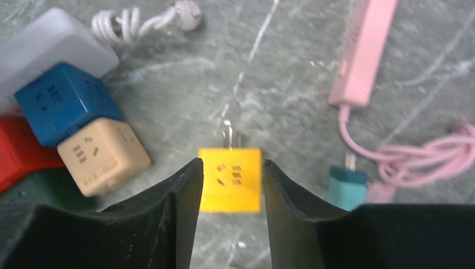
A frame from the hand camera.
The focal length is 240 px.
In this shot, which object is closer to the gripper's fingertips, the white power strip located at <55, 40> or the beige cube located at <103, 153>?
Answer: The beige cube
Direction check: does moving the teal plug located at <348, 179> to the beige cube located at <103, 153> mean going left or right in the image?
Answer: Left
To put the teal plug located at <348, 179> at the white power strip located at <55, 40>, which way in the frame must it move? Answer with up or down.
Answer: Up
